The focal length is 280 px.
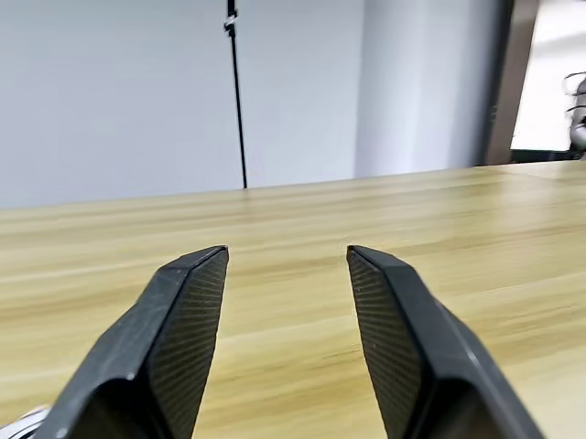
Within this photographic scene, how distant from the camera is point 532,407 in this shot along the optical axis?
0.17 metres

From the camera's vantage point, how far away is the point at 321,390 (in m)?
0.19

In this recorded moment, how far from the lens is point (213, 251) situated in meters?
0.09

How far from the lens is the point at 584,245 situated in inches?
14.98

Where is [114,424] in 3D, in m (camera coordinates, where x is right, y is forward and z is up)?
(-0.033, 0.051, -0.035)

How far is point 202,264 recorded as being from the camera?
0.259ft

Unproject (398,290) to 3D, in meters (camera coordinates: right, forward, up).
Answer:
(0.025, 0.066, -0.013)

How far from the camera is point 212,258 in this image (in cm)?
8.7

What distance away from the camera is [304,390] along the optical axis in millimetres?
194

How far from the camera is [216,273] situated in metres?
0.09

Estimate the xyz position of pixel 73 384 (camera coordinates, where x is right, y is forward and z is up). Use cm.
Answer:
(-3.9, 5.0, -2.7)

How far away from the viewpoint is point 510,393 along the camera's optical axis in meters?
0.05
